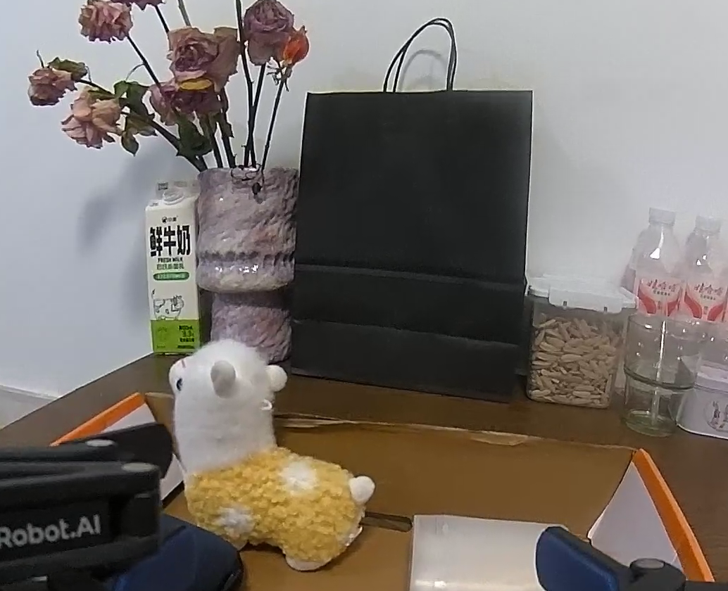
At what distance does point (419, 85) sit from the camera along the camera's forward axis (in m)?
0.629

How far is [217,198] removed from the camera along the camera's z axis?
1.957 feet

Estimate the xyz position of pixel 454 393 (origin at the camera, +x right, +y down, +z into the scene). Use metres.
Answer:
(0.097, 0.104, 0.550)

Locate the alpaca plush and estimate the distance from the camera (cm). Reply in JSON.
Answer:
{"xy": [262, 483], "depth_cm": 26.3}

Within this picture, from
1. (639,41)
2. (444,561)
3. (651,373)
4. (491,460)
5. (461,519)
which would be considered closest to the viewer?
(444,561)

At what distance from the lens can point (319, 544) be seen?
0.826 ft

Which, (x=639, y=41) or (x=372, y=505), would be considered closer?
(x=372, y=505)

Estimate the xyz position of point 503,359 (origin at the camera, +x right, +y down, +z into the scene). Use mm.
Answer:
(145, 64, 529)

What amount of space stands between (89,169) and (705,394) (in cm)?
95.2

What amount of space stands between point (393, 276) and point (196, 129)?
305 millimetres

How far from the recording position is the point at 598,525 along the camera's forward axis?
0.912 feet

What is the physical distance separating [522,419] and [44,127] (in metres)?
0.947

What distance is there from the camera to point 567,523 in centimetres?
28.5

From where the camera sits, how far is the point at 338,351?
58.9cm

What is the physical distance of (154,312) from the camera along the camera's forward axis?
673 millimetres

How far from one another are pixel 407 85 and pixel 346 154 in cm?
15.4

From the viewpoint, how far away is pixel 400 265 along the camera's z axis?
55.8 cm

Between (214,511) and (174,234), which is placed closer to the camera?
(214,511)

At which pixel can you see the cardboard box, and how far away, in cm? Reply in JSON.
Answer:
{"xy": [660, 490], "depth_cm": 22.4}
